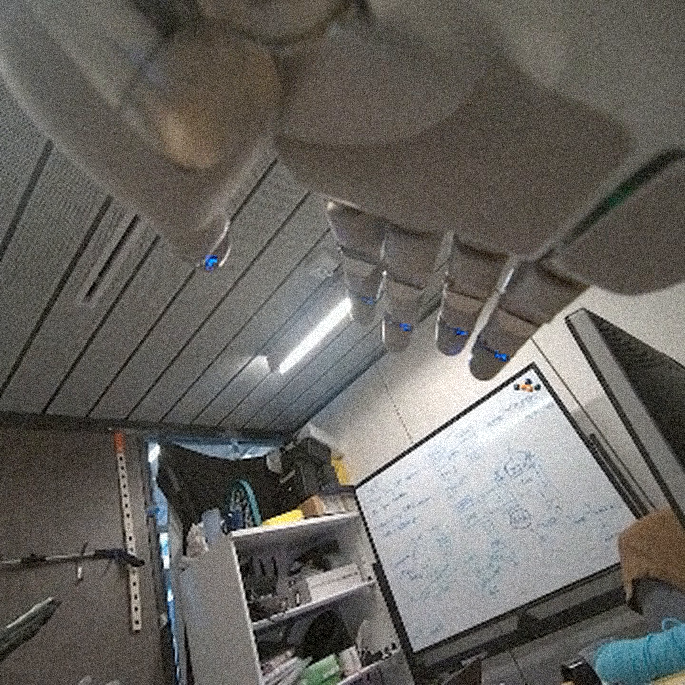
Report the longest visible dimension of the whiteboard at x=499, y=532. 3.5 feet
